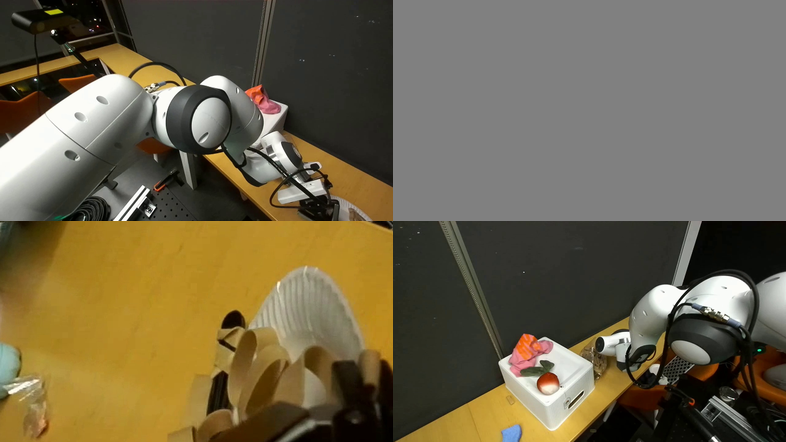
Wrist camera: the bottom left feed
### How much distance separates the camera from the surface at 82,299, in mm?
576 millimetres

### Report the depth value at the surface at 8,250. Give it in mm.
863 millimetres

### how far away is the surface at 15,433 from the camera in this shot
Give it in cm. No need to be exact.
61 centimetres

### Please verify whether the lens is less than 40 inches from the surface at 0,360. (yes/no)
Yes

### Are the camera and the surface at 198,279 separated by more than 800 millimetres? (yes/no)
No

